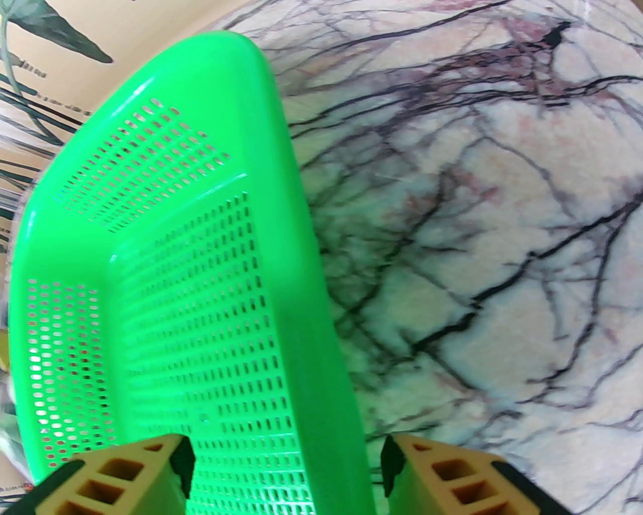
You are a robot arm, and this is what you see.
Find the distance between point (226, 379) and point (197, 276).
(A) 1 inch
(B) 3 inches
-> B
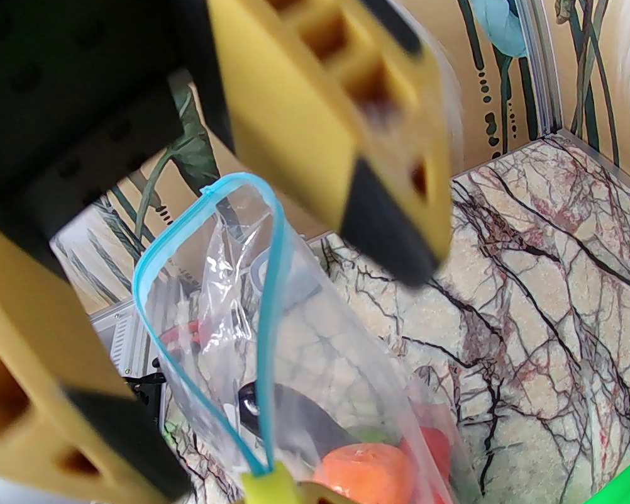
Find the distance between point (372, 38) and point (164, 39).
(A) 2 inches
(B) 1 inch
-> A
